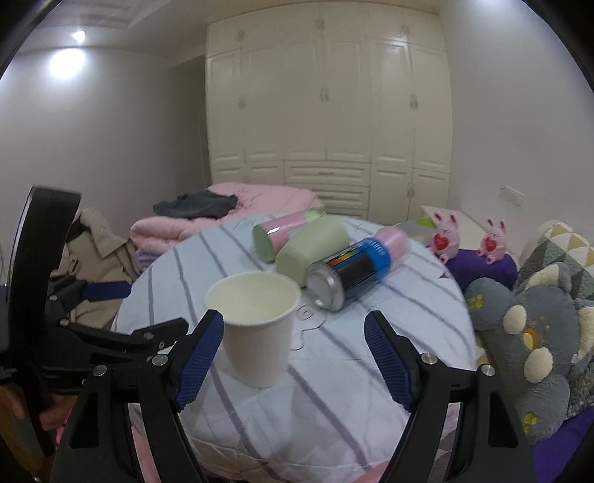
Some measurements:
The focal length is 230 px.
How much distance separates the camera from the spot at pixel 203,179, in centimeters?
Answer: roughly 357.3 centimeters
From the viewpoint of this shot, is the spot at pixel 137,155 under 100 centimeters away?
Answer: no
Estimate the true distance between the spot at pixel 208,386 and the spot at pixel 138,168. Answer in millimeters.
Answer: roughly 2981 millimeters
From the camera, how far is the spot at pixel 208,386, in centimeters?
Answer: roughly 17.3 centimeters
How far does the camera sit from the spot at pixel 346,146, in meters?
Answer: roughly 1.796 meters
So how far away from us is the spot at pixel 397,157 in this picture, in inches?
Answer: roughly 67.7 inches
